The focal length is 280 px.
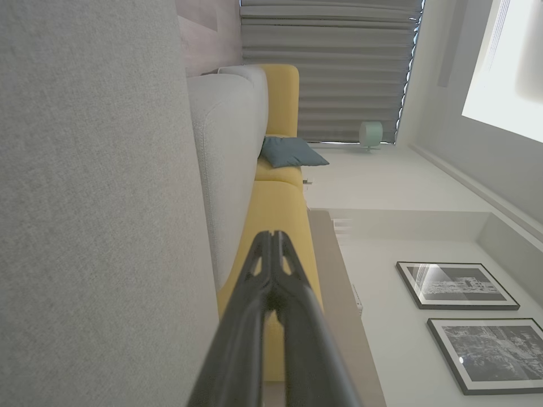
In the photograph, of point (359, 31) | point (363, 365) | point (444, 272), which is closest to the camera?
point (363, 365)

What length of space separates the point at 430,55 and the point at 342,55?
1052 mm

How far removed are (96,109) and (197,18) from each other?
5.814 ft

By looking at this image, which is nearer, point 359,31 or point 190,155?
point 190,155

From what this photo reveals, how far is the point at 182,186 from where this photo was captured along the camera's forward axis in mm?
354

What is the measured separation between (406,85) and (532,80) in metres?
1.534

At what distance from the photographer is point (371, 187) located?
2.511 metres

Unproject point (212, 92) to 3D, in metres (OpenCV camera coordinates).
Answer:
(-0.174, -0.325, 0.825)

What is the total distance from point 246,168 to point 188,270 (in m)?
0.829

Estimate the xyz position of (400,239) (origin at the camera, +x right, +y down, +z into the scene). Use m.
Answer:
(1.043, 0.293, 2.229)

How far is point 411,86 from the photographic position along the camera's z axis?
3507 millimetres

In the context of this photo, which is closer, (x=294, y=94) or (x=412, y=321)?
(x=412, y=321)

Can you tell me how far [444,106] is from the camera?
3207 mm

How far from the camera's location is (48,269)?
0.152 metres

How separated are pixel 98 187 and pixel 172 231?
13.3 cm

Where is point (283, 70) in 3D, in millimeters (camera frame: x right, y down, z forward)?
(111, -1275, 2706)

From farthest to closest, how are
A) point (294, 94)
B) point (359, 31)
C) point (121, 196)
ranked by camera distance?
point (359, 31) > point (294, 94) > point (121, 196)

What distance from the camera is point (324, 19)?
3.206 m

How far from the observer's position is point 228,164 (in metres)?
0.761

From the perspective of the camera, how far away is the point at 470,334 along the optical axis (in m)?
1.403

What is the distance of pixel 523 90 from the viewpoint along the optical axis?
220.3cm

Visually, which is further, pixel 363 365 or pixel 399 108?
pixel 399 108

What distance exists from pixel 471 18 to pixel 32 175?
385.3 cm
